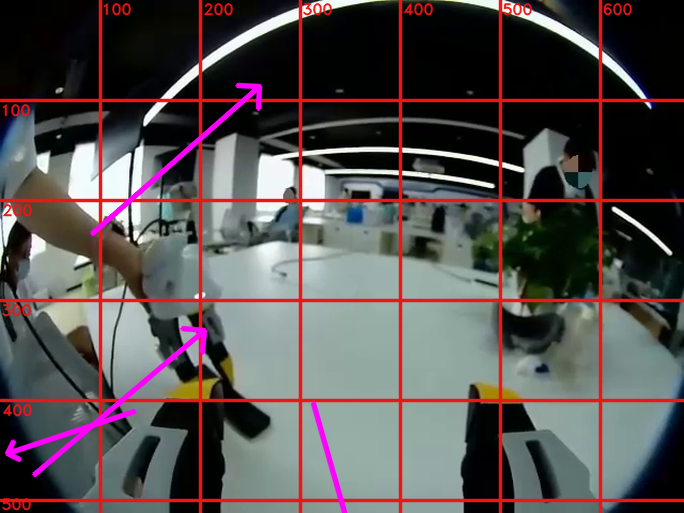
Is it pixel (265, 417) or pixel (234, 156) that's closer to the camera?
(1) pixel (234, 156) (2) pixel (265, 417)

2

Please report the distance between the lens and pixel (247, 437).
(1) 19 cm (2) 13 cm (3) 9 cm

1

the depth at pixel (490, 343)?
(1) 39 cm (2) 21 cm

1

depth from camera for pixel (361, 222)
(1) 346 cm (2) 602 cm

1

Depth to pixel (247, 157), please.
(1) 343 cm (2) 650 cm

1

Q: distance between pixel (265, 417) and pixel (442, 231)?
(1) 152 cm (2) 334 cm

2

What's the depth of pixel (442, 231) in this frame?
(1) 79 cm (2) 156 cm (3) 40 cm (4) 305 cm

4

